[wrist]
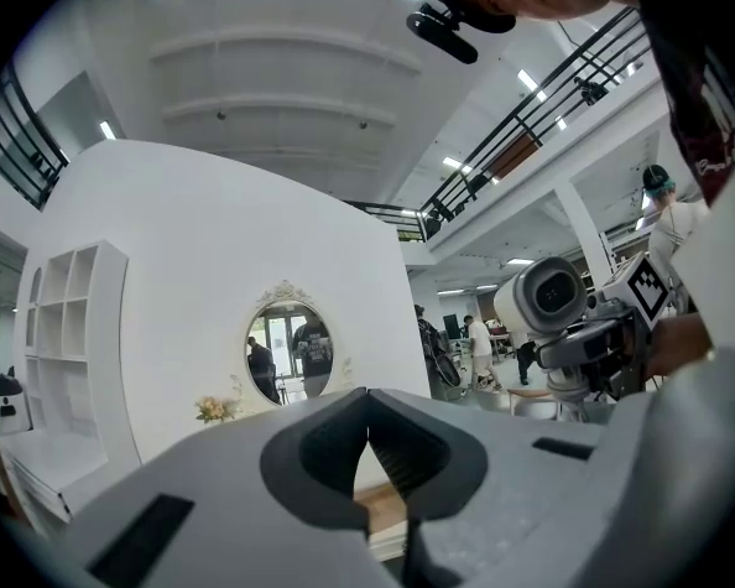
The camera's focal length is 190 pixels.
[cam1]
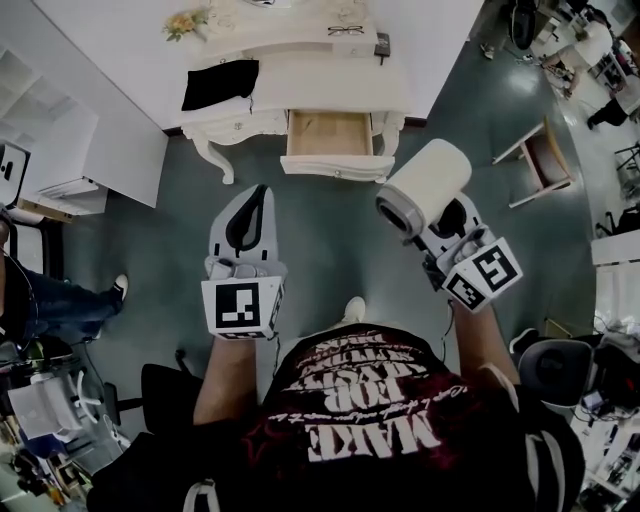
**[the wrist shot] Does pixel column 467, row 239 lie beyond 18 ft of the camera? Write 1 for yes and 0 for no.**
0

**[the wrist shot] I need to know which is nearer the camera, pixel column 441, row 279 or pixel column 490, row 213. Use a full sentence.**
Of pixel column 490, row 213 and pixel column 441, row 279, the one nearer the lens is pixel column 490, row 213.

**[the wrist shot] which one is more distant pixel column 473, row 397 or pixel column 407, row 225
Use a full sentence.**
Of pixel column 473, row 397 and pixel column 407, row 225, the one sitting further away is pixel column 407, row 225.

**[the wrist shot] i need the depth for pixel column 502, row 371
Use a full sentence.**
The picture puts pixel column 502, row 371 at a depth of 12.7 ft.

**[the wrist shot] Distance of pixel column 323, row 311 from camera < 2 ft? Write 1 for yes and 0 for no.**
0

